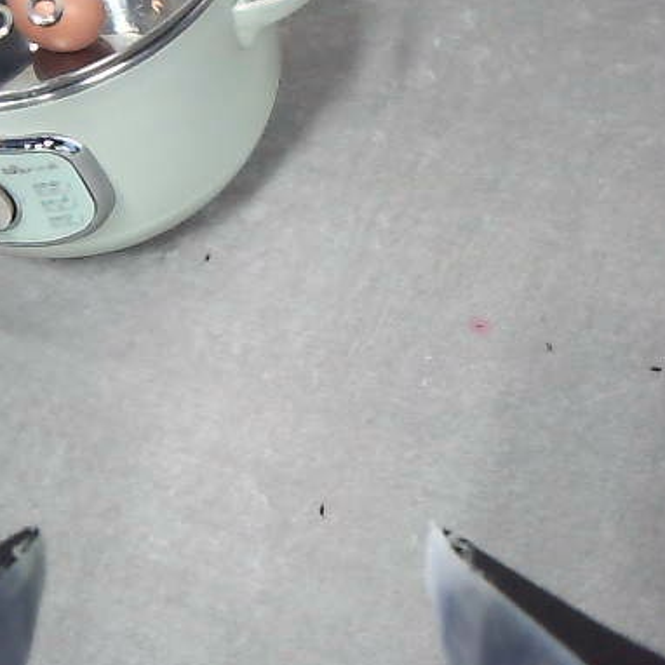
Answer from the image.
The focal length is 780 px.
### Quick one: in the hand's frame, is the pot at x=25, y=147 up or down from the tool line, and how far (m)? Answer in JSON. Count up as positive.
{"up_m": 0.049}

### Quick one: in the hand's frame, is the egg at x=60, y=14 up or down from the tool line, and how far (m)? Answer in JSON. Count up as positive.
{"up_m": 0.110}

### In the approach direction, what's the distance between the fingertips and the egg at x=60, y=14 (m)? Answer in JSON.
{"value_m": 0.355}

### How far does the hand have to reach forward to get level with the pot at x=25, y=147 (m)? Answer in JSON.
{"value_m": 0.258}

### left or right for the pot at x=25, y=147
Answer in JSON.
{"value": "left"}

